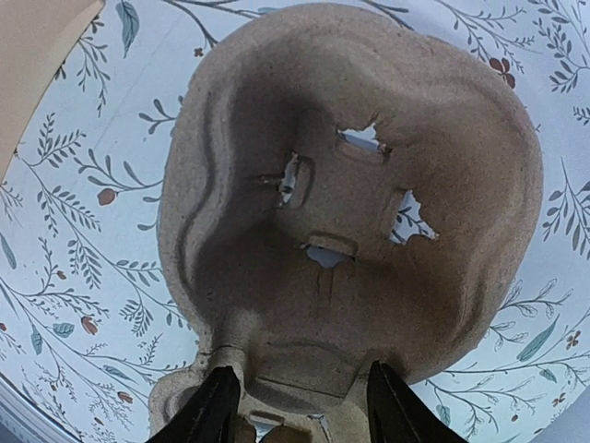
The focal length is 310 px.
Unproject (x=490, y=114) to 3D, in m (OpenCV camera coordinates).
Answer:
(0.049, -0.026, 0.066)

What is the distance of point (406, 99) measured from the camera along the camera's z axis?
72 millimetres

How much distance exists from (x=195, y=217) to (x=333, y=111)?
0.06m

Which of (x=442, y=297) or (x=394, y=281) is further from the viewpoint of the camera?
(x=394, y=281)

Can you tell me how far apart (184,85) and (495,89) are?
0.349 ft

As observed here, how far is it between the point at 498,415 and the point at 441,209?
0.17 metres

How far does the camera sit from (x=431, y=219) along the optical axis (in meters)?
0.10

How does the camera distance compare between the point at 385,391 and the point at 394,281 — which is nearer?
the point at 385,391

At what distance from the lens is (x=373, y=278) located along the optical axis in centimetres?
11.2

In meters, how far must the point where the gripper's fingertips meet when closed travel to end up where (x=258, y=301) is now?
0.03

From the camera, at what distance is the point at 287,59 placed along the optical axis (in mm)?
73

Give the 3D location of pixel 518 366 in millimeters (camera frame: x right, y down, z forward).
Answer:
(131, 87, 139)

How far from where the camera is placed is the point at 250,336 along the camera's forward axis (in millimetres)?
89

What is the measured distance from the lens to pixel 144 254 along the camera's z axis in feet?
0.43

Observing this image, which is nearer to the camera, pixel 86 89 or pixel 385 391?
pixel 385 391

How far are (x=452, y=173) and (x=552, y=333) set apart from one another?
13.7 cm

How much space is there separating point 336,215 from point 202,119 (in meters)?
0.07

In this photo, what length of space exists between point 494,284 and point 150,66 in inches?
5.65

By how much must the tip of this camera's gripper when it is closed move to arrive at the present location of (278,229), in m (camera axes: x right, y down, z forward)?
(-0.008, -0.048, 0.026)

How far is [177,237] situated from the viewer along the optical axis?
7.8 cm

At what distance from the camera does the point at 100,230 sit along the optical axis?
0.13 meters

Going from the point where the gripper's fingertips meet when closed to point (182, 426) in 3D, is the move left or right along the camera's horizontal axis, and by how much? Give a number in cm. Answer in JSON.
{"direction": "left", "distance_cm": 2.7}

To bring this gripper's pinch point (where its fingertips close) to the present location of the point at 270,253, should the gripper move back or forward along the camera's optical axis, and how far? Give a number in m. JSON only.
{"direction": "forward", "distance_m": 0.019}

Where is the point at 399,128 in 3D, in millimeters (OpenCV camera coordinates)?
(32, -28, 92)

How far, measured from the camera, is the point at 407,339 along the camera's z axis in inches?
3.44
